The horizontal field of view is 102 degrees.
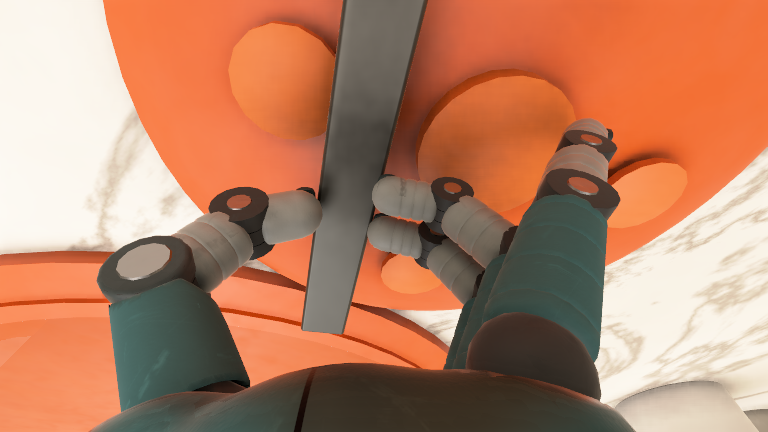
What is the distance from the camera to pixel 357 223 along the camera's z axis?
14.2 centimetres

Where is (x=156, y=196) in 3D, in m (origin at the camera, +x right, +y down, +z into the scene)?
(-0.152, -0.013, 0.207)

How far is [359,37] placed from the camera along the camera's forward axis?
0.10 m

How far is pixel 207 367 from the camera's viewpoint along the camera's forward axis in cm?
6.9

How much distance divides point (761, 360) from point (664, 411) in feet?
0.47

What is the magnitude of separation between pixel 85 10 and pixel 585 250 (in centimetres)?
21.5

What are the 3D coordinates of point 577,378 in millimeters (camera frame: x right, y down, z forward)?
(26, 22, 42)

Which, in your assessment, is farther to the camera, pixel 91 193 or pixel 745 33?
pixel 91 193

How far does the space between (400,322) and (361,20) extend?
0.27m

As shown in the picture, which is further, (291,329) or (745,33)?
(291,329)

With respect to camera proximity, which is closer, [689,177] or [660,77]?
[660,77]

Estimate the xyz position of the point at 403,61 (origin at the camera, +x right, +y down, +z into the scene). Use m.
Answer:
(0.007, -0.052, 0.105)

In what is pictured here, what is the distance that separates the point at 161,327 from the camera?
0.241 feet

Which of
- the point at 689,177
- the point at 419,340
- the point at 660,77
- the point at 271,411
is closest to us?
the point at 271,411

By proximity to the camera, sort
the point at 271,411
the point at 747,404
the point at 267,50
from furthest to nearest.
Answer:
the point at 747,404 > the point at 267,50 > the point at 271,411

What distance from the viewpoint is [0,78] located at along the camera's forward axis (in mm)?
156

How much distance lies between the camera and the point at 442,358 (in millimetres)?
352

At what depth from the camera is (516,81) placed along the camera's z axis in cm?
12.8

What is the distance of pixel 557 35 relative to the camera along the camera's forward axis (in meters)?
0.13

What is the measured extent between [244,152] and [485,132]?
12.1cm

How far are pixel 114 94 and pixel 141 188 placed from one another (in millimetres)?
63

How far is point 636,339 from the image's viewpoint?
1.223 feet

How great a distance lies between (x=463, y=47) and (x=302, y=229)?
0.330ft
